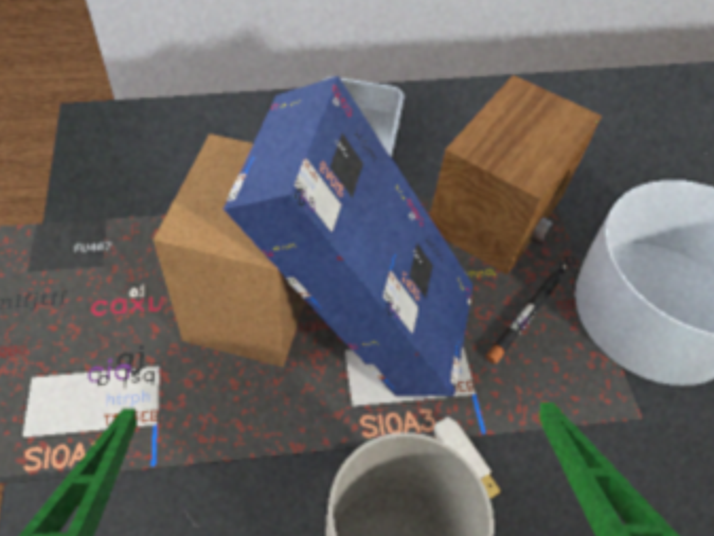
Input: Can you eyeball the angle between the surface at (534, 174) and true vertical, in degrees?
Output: 90°
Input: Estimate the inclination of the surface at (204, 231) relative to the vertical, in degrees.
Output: 90°
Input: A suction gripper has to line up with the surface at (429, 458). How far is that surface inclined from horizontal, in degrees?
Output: 90°
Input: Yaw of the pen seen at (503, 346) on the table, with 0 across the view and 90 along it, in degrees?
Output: 51°
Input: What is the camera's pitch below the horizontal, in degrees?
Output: 55°
